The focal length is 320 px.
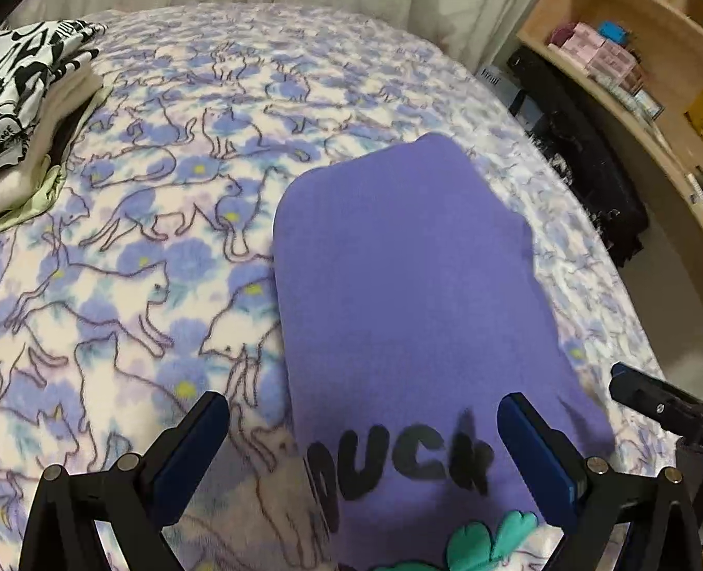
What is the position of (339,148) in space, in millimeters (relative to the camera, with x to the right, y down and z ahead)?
(-15, -165, 358)

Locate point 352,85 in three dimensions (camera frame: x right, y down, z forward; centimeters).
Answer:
(0.0, -33.8, 46.1)

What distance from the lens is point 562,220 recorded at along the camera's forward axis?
1.516 feet

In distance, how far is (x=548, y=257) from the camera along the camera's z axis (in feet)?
1.301

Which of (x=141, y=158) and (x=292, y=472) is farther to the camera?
(x=141, y=158)

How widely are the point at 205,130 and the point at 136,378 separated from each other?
0.275 meters

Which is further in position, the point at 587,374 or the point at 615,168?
the point at 615,168

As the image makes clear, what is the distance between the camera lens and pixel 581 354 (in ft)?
0.958

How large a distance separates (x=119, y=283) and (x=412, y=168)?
227 millimetres

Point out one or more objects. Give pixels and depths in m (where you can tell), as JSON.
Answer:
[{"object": "folded purple sweatshirt", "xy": [408, 311]}, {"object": "cat-print bed blanket", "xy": [154, 244], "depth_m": 0.226}]

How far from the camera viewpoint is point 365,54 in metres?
0.564

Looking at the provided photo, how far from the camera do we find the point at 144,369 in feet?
0.578

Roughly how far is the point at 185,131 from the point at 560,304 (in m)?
0.497

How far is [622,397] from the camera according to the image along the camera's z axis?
13.0 centimetres

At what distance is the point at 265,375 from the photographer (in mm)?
205

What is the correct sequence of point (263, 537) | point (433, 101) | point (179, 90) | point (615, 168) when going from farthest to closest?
point (615, 168) → point (433, 101) → point (179, 90) → point (263, 537)

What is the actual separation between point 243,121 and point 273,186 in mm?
118

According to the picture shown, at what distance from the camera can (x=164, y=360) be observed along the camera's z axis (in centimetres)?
18.5
